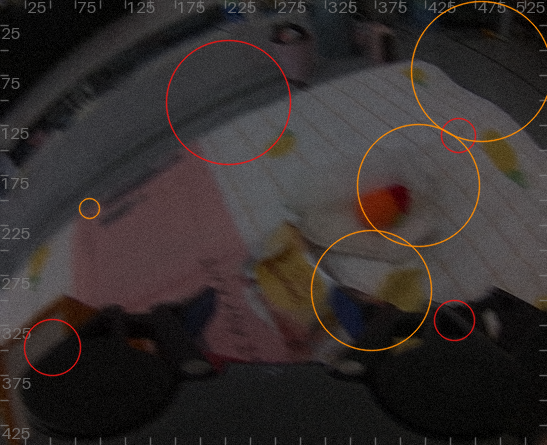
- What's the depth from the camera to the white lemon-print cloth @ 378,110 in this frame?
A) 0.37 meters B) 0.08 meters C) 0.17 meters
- A) 0.37 meters
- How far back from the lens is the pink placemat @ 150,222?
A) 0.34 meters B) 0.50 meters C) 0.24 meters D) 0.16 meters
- A) 0.34 meters
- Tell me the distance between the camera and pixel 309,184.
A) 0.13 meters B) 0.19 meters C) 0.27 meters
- C) 0.27 meters
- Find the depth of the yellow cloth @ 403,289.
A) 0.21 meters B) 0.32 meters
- A) 0.21 meters
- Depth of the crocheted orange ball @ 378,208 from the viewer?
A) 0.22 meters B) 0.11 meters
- A) 0.22 meters
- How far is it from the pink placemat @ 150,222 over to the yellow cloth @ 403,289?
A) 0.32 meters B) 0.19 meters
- A) 0.32 meters
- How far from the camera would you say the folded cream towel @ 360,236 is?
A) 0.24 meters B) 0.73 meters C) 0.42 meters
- A) 0.24 meters
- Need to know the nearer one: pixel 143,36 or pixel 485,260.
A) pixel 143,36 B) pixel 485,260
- B) pixel 485,260
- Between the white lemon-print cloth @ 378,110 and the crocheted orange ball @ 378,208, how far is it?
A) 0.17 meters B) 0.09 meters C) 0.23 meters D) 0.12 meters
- C) 0.23 meters
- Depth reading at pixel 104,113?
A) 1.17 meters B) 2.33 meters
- A) 1.17 meters
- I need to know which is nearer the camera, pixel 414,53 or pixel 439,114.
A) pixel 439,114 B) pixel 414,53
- A) pixel 439,114
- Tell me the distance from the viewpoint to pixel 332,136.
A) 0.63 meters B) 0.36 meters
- B) 0.36 meters
